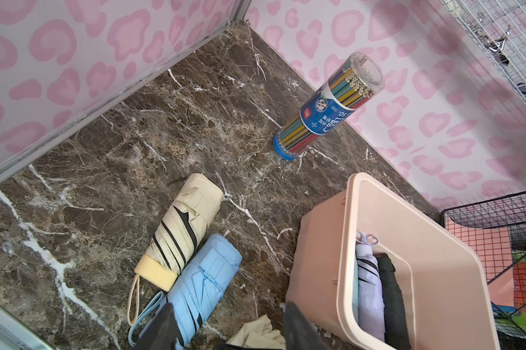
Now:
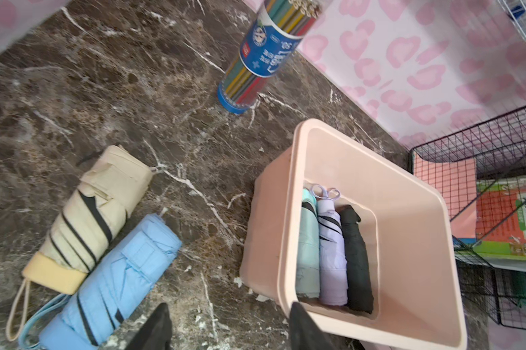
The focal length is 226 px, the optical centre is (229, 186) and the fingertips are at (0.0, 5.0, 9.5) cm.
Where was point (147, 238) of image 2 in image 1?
[218, 253]
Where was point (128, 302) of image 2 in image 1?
[206, 308]
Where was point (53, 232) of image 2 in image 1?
[159, 237]
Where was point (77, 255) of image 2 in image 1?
[175, 259]
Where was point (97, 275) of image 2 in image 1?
[181, 281]
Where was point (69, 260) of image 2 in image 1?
[169, 263]
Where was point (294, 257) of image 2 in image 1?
[350, 290]
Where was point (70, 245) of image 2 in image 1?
[170, 250]
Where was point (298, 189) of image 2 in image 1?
[353, 229]
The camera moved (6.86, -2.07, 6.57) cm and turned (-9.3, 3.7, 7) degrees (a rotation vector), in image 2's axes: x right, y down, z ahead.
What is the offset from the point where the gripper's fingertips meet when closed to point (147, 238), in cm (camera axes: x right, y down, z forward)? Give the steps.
In image 1: (218, 253)
Lens distortion: small
With the camera's turn undone = (218, 253) rotated by (9.3, -3.7, -7) degrees = (210, 217)
Disparity in x = 210 - 147 = 63 px
Pixels from centre = 210 - 229 = -19 px
Depth = (focal length * move right - pixels from centre * move ahead) / disparity = (226 * 6.86 - (-19) * 6.57) / 63 = (1550.36 - (-124.83)) / 63 = 1675.19 / 63 = 26.6 cm
Right of the camera: about -9.7 cm
Down from the camera: about 5.8 cm
From the fingertips = (right, down, depth) - fingertips = (-9.7, 5.8, 26.6) - (0.0, 5.0, 9.5) = (-9.7, 0.8, 17.1) cm
Between the fingers? no
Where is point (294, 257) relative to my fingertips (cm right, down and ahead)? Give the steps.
In image 1: (350, 290)
Lens distortion: small
With the camera's turn undone = (350, 290) rotated by (9.3, -3.7, -7) degrees = (335, 233)
Disparity in x = 335 - 294 = 41 px
Pixels from centre = 335 - 229 = 106 px
Depth = (focal length * move right - pixels from centre * move ahead) / disparity = (226 * 6.86 - 106 * 6.57) / 41 = (1550.36 - 696.42) / 41 = 853.94 / 41 = 20.8 cm
Right of the camera: about 6.0 cm
Down from the camera: about 6.2 cm
From the fingertips = (right, down, depth) - fingertips = (6.0, 6.2, 20.8) - (0.0, 5.0, 9.5) = (6.0, 1.2, 11.3) cm
Between the fingers? no
